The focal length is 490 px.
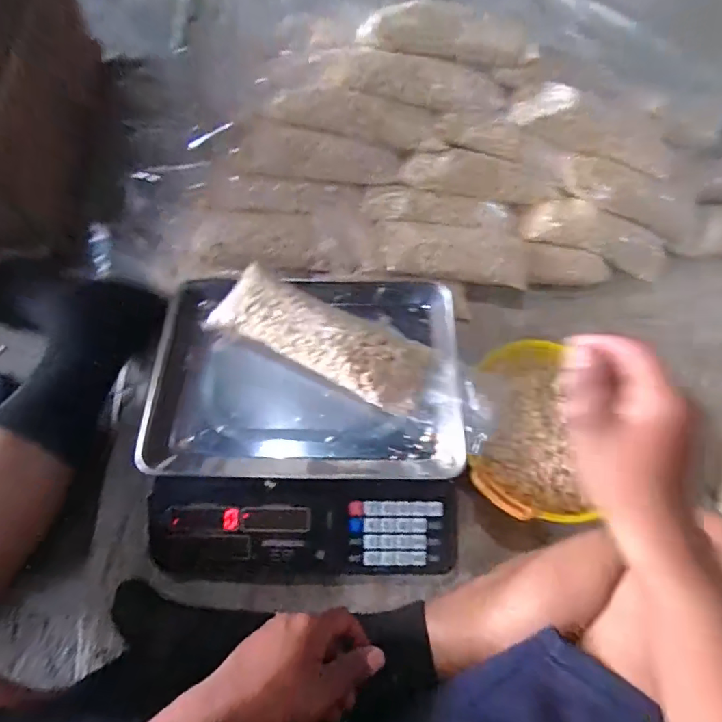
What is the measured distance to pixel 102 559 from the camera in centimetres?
53.9

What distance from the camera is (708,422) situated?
25.89 inches

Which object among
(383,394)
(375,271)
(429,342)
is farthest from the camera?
(375,271)

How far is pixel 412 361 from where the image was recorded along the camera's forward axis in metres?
0.540

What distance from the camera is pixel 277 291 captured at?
546 millimetres

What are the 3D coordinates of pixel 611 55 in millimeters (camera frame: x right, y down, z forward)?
(571, -696, 1115)

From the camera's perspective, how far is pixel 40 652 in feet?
1.736

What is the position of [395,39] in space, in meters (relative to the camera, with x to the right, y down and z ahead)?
(0.048, -0.445, 0.676)

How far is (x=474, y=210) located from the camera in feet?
2.319

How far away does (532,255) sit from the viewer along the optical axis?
727 millimetres

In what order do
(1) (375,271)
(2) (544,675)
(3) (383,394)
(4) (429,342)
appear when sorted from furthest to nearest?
(1) (375,271)
(4) (429,342)
(3) (383,394)
(2) (544,675)

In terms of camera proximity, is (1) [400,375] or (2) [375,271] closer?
(1) [400,375]

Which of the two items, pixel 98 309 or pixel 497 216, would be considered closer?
pixel 98 309

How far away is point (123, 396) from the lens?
647 millimetres

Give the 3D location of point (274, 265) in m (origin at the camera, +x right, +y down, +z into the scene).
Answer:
(-0.114, -0.126, 0.645)

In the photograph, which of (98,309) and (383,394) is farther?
(98,309)

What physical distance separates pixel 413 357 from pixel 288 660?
308 millimetres

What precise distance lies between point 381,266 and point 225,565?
0.415 meters

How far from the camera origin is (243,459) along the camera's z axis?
0.522 m

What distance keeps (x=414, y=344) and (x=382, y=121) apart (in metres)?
0.343

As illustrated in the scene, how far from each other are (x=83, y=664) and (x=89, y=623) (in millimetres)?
36

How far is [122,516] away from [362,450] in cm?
29.0

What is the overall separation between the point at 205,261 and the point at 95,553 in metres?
0.380
